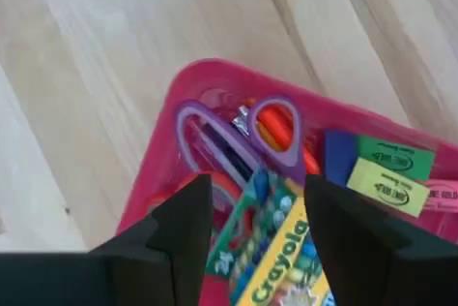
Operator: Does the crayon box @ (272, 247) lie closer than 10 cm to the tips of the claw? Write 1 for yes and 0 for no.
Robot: 1
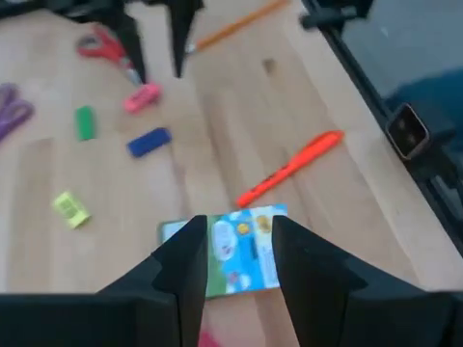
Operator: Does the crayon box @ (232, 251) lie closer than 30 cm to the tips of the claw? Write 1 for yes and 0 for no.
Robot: 1
